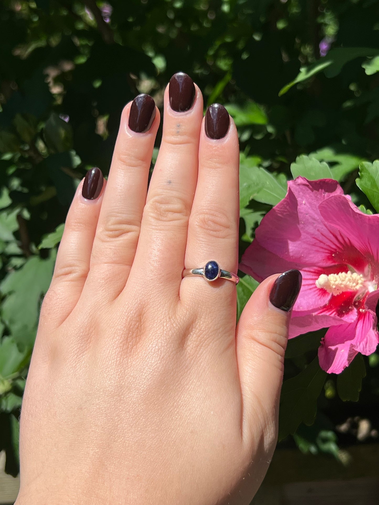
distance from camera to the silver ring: 237 mm
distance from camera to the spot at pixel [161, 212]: 250 mm
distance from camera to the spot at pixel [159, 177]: 253 mm
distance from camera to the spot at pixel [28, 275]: 331 mm
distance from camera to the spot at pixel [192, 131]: 252 mm
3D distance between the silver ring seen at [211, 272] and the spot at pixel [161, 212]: 31 mm
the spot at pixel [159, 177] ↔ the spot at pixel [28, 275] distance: 110 mm
